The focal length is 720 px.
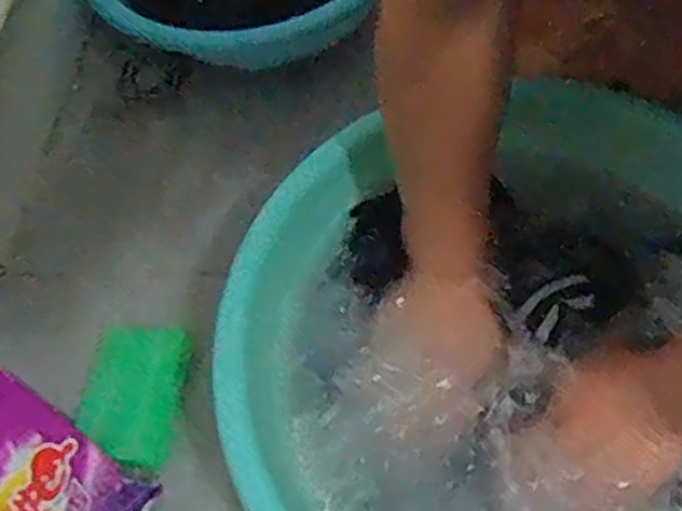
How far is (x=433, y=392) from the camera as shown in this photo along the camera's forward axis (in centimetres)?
47.9

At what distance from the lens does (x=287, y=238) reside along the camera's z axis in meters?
0.498

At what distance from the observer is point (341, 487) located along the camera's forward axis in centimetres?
45.2

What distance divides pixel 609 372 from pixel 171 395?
33.2cm

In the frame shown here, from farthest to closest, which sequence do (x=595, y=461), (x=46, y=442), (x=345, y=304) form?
1. (x=46, y=442)
2. (x=345, y=304)
3. (x=595, y=461)

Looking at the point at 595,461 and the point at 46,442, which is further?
the point at 46,442

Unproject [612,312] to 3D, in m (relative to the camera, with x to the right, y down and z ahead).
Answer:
(0.181, 0.037, 0.466)

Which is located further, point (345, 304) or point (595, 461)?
point (345, 304)

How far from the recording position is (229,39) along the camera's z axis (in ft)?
2.298

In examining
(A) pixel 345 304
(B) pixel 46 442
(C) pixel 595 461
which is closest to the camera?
(C) pixel 595 461

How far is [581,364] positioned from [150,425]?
12.89 inches

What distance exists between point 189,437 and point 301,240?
18.8 centimetres

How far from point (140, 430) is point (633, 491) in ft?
1.178

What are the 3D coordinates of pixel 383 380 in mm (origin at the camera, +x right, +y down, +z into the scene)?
(31, 81, 486)

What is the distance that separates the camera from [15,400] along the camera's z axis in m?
0.594

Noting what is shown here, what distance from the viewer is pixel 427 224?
500 millimetres

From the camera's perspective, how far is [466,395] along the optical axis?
47.8 centimetres

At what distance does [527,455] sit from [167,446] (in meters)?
0.277

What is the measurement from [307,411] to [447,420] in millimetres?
90

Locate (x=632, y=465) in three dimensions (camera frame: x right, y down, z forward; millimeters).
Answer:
(180, 127, 438)

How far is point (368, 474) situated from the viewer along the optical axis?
1.498ft

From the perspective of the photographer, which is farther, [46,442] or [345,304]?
[46,442]

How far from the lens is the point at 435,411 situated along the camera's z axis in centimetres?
47.4
